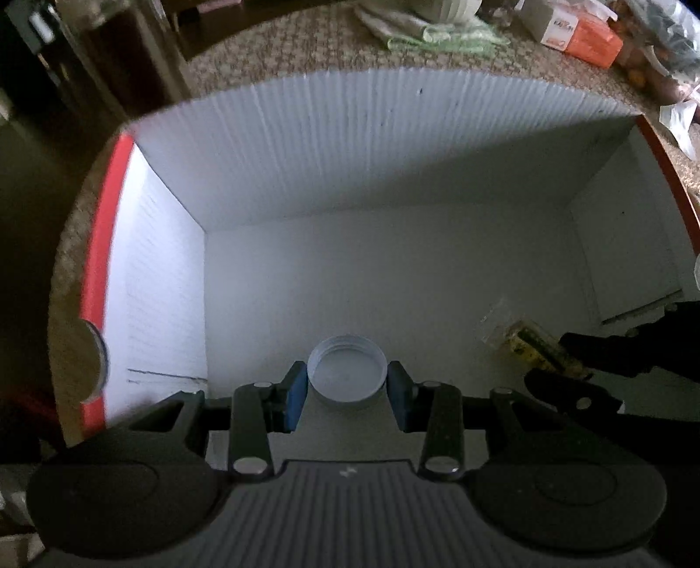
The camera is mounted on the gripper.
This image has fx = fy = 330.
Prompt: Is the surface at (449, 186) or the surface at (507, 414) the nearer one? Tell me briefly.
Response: That's the surface at (507, 414).

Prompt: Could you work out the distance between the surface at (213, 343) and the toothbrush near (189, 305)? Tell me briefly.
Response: This photo doesn't show any toothbrush.

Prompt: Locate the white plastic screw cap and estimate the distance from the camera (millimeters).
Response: (347, 375), 160 mm

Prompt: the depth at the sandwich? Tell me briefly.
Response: I can't spot any sandwich.

